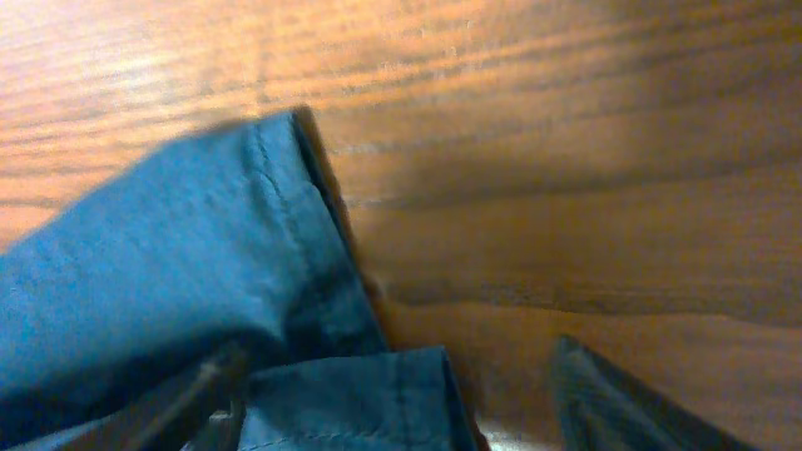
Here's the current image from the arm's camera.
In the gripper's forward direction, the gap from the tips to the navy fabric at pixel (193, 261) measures 44 millimetres.
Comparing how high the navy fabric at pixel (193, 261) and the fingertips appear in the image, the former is higher.
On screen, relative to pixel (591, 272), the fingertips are lower.
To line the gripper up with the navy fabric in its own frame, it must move 5 millimetres up.
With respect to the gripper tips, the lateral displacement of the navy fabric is 67 millimetres to the left.
